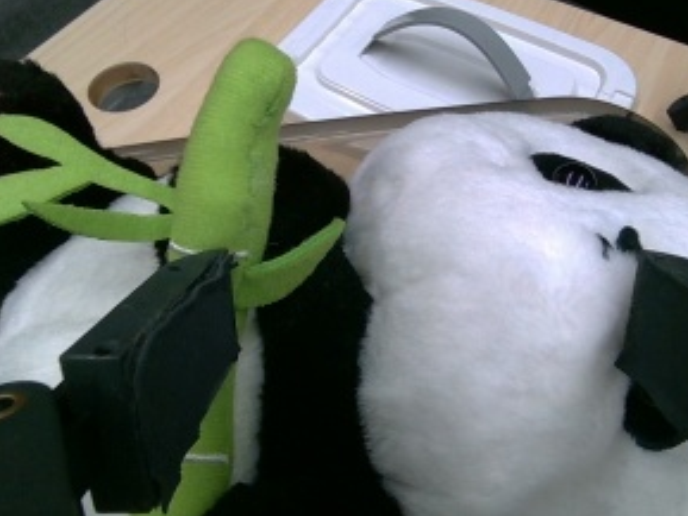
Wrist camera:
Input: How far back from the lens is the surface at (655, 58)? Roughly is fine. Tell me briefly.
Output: Depth: 37cm.
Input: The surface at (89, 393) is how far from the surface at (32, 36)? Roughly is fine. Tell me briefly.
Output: I get 166cm.
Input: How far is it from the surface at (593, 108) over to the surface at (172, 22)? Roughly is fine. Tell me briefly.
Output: approx 35cm
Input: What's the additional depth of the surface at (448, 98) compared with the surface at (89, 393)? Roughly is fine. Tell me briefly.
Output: It's 29cm farther away.
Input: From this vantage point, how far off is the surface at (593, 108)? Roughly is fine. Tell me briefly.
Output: Looks like 18cm.
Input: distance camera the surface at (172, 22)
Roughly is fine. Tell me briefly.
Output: The camera is 41cm from the surface at (172, 22).
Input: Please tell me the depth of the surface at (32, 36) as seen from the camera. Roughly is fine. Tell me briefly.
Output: The depth is 141cm.
